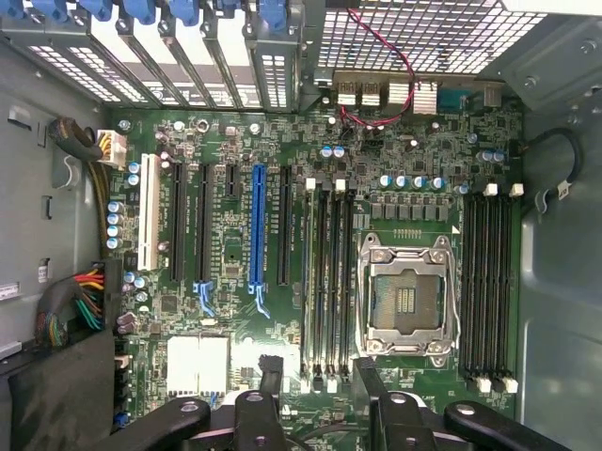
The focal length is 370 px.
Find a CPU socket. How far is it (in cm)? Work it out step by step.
Location: (406, 312)
Edges: (406, 354), (410, 247)
Apparent size = √((410 - 406)² + (354 - 247)²) = 107 px
Actual size ≈ 8.3 cm
Depth = focal length · actual size / apparent size = 370 · 8.3 / 107 = 28.7 cm
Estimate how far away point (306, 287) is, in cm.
28.6
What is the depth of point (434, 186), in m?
0.284
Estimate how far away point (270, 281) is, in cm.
28.6
